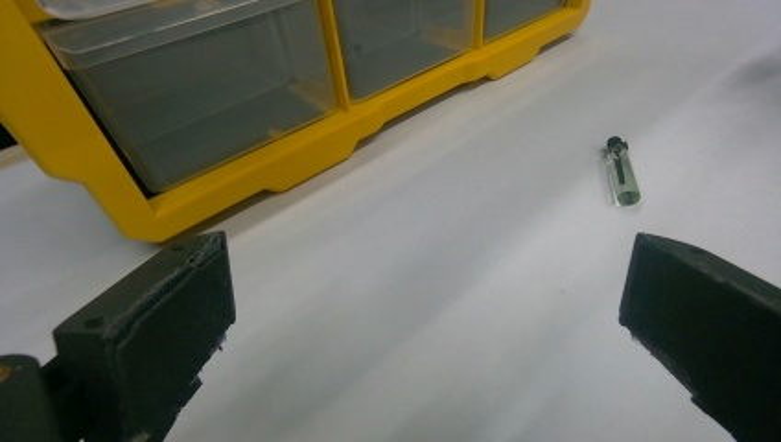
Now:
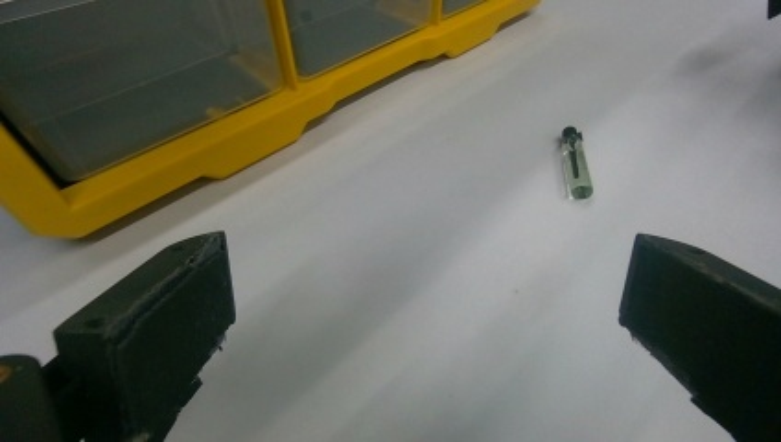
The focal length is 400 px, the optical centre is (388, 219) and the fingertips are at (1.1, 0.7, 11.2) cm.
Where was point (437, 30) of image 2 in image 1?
[479, 54]
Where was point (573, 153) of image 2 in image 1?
[618, 161]
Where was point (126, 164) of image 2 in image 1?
[200, 179]
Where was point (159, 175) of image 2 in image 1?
[227, 188]
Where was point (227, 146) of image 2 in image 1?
[286, 162]
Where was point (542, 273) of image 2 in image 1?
[589, 275]
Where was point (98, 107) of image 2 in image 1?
[180, 129]
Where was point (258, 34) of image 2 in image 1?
[315, 65]
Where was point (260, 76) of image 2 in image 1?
[316, 100]
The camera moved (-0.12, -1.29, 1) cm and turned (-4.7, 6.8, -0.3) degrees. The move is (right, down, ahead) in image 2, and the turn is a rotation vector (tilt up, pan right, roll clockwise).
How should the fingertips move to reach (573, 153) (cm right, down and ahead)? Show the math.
Same point in image 1: (618, 161)
Lens distortion: small
With the camera's turn undone = (618, 161) rotated by (4.7, -6.8, 0.3) degrees = (562, 132)
Shift in y = 132 − 153 = -21 px
Pixels from centre = 132 − 219 = -87 px
Depth = (focal length × move down − pixels from centre × move ahead) / shift = (400 × (-1.29) − (-87) × 1) / (-21) = (-516 − (-87)) / (-21) = -429 / (-21) = 20.4 cm
Right of the camera = (x − centre x) × depth / focal length = (573 − 388) × 20.4 / 400 = 9.4 cm
Down from the camera = (y − centre y) × depth / focal length = (153 − 219) × 20.4 / 400 = -3.4 cm
From the fingertips = (right, down, depth) − fingertips = (9.4, -3.4, 20.4) − (1.1, 0.7, 11.2) = (8.3, -4.1, 9.2) cm
Between the fingers? no
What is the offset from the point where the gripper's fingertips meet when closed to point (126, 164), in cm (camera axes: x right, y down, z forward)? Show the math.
Same point in image 1: (200, 179)
Lens distortion: small
With the camera's turn undone = (200, 179) rotated by (4.7, -6.8, 0.3) degrees = (136, 140)
Shift in y = 140 − 164 = -24 px
Pixels from centre = 140 − 219 = -79 px
Depth = (focal length × move down − pixels from centre × move ahead) / shift = (400 × (-1.29) − (-79) × 1) / (-24) = (-516 − (-79)) / (-24) = -437 / (-24) = 18.2 cm
Right of the camera ≈ -12.1 cm
Down from the camera ≈ -2.5 cm
From the fingertips = (right, down, depth) − fingertips = (-12.1, -2.5, 18.2) − (1.1, 0.7, 11.2) = (-13.2, -3.2, 7.0) cm
Between the fingers? no
